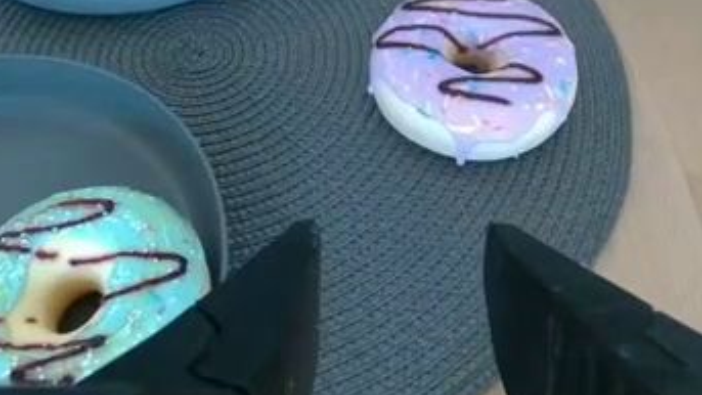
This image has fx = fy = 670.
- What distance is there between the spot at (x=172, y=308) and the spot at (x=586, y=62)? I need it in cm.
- 20.4 centimetres or so.
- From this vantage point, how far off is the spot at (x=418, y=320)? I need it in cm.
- 22.7 centimetres from the camera.
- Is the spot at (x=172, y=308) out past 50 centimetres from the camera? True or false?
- false
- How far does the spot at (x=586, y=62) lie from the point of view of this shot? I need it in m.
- About 0.290 metres.
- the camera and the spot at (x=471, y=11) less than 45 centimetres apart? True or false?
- true
